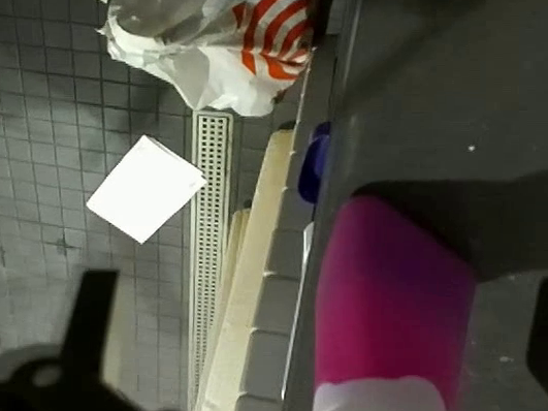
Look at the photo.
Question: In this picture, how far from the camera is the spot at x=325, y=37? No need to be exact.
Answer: about 1.3 metres

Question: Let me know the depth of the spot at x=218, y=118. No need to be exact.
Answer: about 1.4 metres

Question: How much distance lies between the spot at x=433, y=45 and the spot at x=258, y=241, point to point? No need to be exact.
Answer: about 0.9 metres

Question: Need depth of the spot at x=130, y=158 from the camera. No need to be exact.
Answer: about 1.4 metres

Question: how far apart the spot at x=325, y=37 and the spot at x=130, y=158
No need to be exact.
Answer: about 0.4 metres

